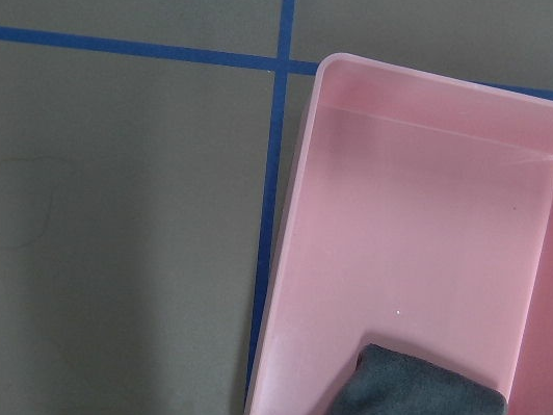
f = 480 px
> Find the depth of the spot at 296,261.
38.9 centimeters.
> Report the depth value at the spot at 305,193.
38.8 centimeters.
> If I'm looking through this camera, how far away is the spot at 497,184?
40.4 centimeters.
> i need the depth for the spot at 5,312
37.0 centimeters.
